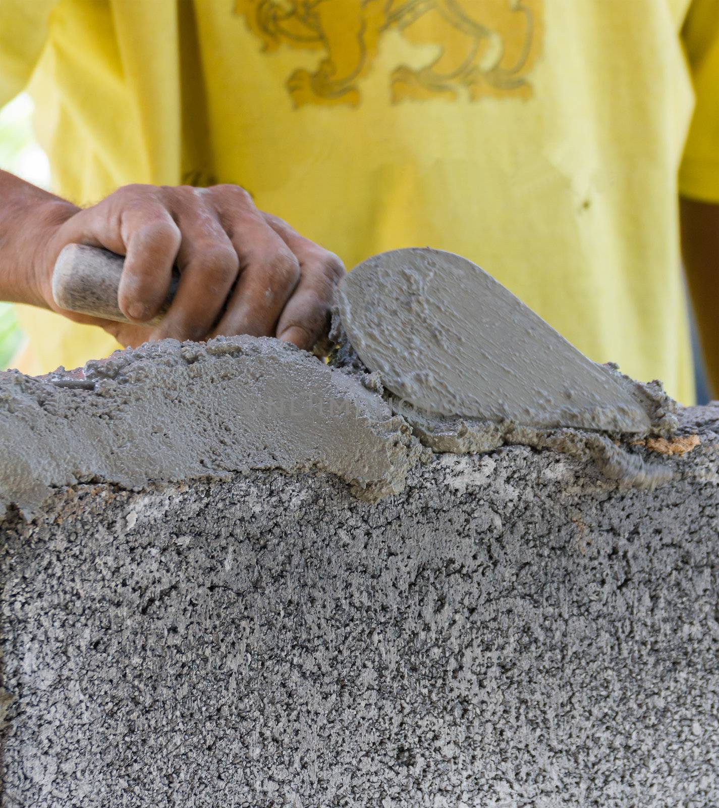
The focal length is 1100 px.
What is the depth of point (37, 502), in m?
0.342
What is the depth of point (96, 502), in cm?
35.0
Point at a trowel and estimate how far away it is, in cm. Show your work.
Pixel: (428, 341)
Edges: (60, 256), (646, 414)
Size in the image = √((646 − 60)² + (414 − 256)²) = 607 px
Physical size ≈ 22.2 cm
Depth = focal length × physical size ÷ size in the image = 1100 × 22.2 ÷ 607 = 40.2 cm
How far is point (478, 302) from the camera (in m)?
0.406
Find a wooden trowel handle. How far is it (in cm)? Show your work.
Pixel: (94, 283)
Edges: (54, 270), (169, 305)
Size in the image = √((169 − 54)² + (305 − 270)²) = 120 px
Physical size ≈ 4.6 cm
Depth = focal length × physical size ÷ size in the image = 1100 × 4.6 ÷ 120 = 42.2 cm
